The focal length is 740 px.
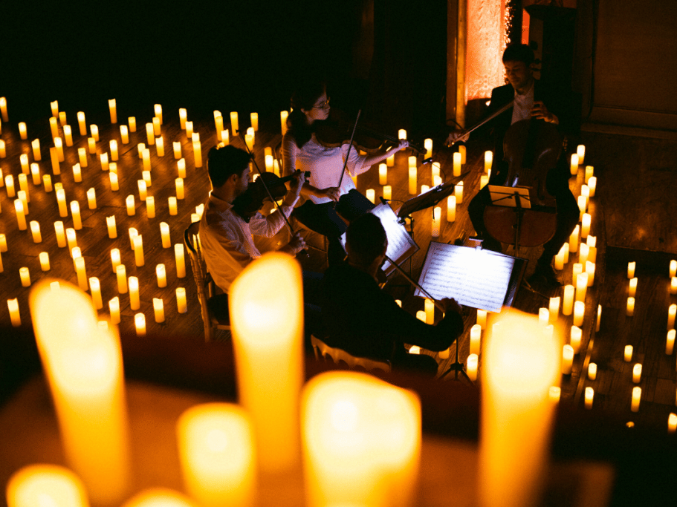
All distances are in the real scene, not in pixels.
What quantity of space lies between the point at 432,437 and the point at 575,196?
4223mm

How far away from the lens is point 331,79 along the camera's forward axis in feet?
21.2

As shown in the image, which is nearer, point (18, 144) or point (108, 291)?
point (108, 291)

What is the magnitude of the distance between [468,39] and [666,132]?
1677mm

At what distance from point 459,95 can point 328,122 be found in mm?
2155

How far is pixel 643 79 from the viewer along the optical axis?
5628 millimetres

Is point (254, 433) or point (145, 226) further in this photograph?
point (145, 226)

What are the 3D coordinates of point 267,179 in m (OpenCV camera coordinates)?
(-0.38, -0.39, 3.91)

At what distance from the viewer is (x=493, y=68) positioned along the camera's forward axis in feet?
19.6

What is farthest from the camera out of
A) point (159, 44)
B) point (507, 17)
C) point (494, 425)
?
point (159, 44)

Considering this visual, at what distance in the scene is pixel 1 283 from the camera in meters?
4.32

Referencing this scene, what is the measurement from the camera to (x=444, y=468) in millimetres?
1118

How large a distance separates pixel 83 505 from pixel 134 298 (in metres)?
3.21

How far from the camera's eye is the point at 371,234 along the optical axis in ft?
9.25

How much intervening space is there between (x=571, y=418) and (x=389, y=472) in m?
0.31

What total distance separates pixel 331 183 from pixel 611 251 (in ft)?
6.47

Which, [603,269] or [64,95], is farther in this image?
[64,95]

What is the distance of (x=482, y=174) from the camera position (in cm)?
542

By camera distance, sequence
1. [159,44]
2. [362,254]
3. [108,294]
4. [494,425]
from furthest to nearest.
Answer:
[159,44] > [108,294] > [362,254] > [494,425]

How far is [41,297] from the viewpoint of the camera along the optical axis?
113 cm

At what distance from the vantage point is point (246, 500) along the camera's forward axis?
1.06 m

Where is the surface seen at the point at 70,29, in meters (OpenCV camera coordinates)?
(-2.42, -2.03, 6.70)

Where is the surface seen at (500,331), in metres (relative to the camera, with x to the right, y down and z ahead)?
(0.23, 0.11, 1.06)
